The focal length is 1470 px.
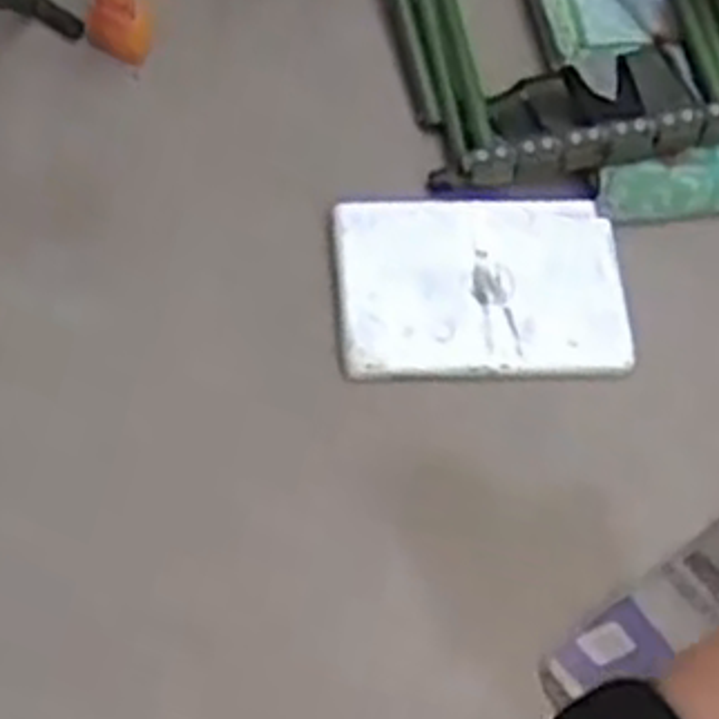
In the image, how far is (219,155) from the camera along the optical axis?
1492 millimetres

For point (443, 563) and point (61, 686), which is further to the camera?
point (443, 563)

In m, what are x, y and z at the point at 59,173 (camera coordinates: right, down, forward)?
(-0.303, -0.188, 1.455)

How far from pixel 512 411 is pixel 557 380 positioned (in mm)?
55

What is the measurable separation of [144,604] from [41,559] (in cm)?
10.6

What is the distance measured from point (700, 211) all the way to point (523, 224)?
18.8 cm

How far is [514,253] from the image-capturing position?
1.54 m

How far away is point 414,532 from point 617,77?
1.670 ft

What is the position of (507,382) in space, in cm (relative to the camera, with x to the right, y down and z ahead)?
(14.7, 2.3, 150.4)

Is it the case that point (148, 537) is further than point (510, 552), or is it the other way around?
point (510, 552)

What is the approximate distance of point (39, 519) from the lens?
1.36 meters

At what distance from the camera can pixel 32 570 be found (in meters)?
1.34

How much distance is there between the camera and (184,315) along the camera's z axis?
4.644 ft

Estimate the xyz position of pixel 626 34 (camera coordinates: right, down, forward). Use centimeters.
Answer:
(28.1, -34.6, 159.1)

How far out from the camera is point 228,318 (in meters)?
1.43

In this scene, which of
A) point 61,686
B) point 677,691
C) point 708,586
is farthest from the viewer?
point 708,586

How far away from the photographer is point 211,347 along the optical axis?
1418mm

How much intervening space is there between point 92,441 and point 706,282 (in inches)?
26.54

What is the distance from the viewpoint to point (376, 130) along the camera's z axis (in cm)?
154.0

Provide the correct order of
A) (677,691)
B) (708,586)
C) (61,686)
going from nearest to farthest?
1. (677,691)
2. (61,686)
3. (708,586)

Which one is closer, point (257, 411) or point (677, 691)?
point (677, 691)

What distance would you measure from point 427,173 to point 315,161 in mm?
120

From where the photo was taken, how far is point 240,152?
150.0 centimetres
